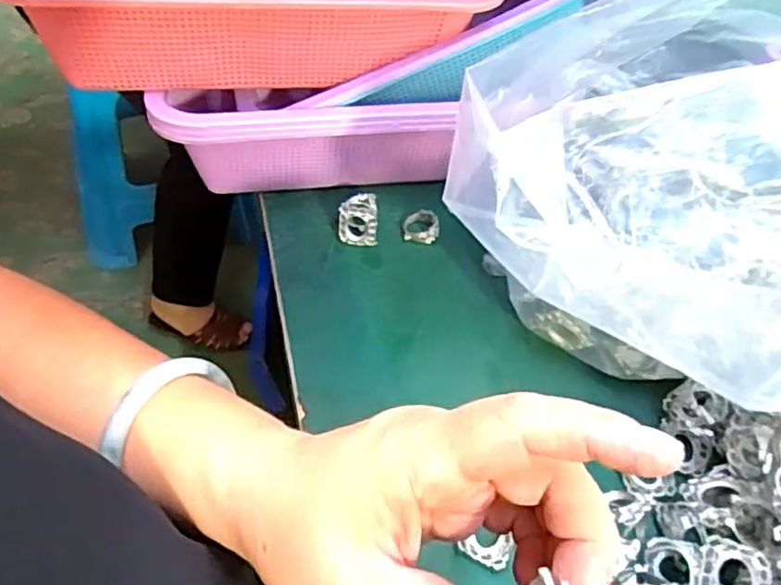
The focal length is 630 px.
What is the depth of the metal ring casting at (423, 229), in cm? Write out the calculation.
Edges: (402, 227), (439, 227)
Actual span: about 2.7 cm
Apparent span = 439 - 402 = 37 px
Depth = focal length * actual span / apparent span = 630 * 2.7 / 37 = 46.0 cm
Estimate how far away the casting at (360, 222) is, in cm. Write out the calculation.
Edges: (359, 192), (359, 246)
Actual span: about 3.8 cm
Apparent span = 246 - 192 = 54 px
Depth = focal length * actual span / apparent span = 630 * 3.8 / 54 = 44.3 cm
